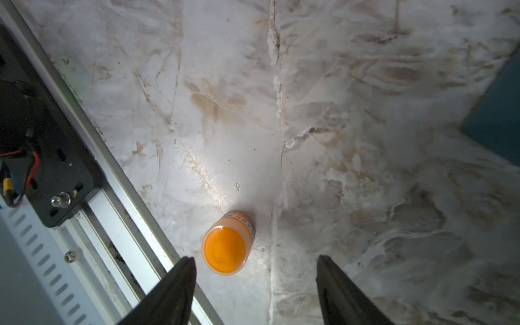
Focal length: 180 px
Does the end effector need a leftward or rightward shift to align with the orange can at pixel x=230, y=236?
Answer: left
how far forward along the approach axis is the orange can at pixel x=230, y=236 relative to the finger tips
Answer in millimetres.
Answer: 27 millimetres
